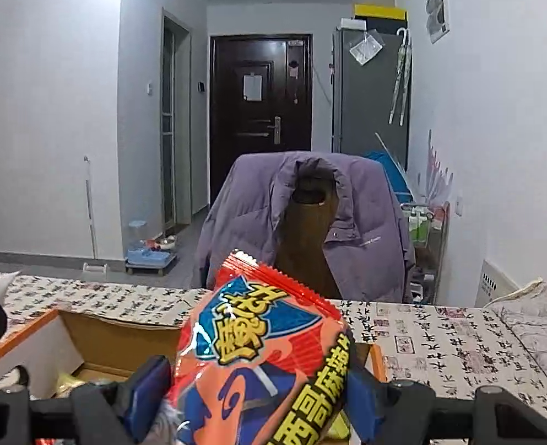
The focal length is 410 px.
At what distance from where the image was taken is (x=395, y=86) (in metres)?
2.802

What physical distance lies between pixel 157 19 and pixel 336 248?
290.8cm

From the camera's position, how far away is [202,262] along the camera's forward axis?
1219 millimetres

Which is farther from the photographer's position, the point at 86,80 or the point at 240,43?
the point at 240,43

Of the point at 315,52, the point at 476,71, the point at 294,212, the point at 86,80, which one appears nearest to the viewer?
the point at 294,212

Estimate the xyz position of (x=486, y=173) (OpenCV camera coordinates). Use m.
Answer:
(0.822, -0.206, 1.427)

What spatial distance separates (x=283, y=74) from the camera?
452.9cm

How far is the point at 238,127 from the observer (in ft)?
15.385

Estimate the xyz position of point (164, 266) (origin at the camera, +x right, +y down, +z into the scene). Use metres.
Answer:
(-0.750, 0.299, 2.761)

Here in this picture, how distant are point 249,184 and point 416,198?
1668 mm

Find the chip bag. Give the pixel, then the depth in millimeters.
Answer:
(267, 365), 120 millimeters

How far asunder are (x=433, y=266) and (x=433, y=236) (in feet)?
0.511

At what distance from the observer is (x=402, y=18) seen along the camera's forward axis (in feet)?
9.072

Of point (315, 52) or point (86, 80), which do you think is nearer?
point (86, 80)

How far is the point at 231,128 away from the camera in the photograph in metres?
4.693

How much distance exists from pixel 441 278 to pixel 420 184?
2.450 ft

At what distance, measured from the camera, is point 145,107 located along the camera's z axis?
3067 mm

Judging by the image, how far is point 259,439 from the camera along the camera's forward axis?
0.102m
